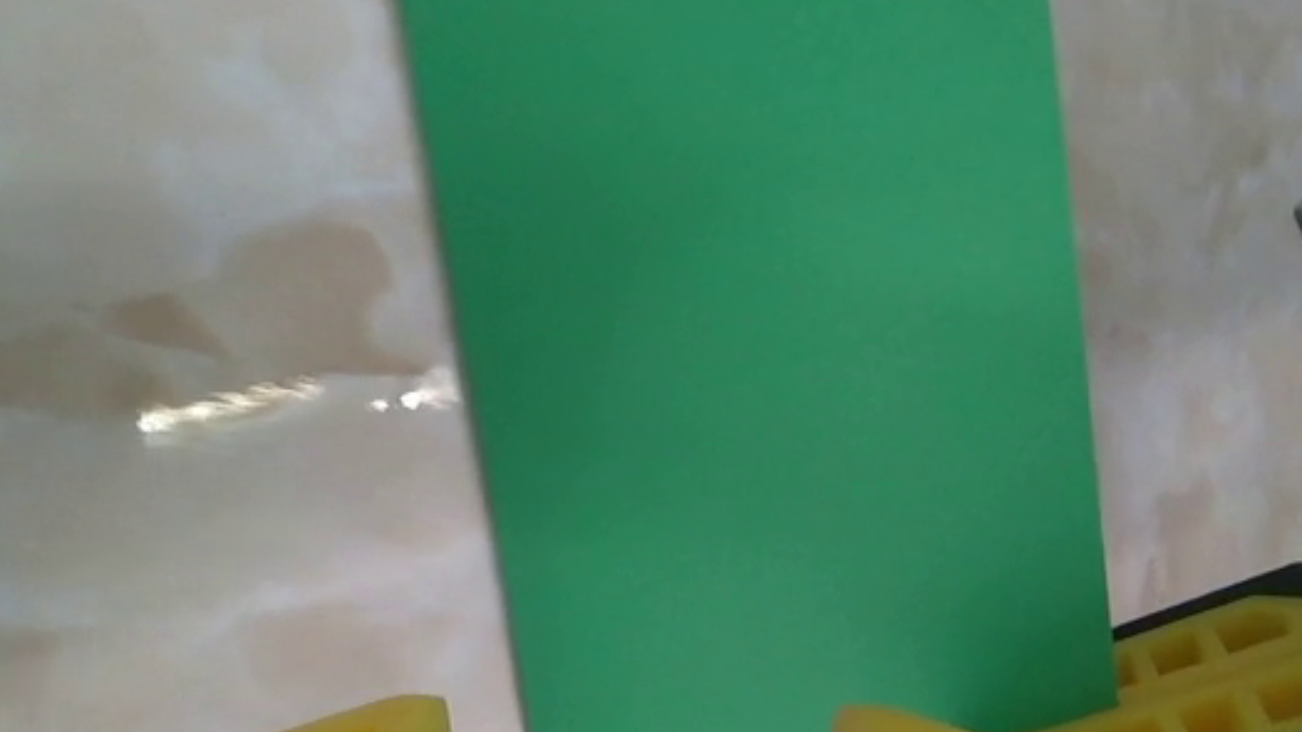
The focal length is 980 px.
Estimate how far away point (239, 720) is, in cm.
14.2
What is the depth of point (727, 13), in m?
0.14
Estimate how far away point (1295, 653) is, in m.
0.13
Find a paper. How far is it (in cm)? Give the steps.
Pixel: (752, 358)
Opposite edges: (470, 406), (1079, 301)
Size in pixels = √((1079 - 470)² + (406 - 301)²) = 618 px
True size ≈ 9.5 cm
Depth = focal length × true size / size in pixels = 980 × 9.5 / 618 = 15.1 cm
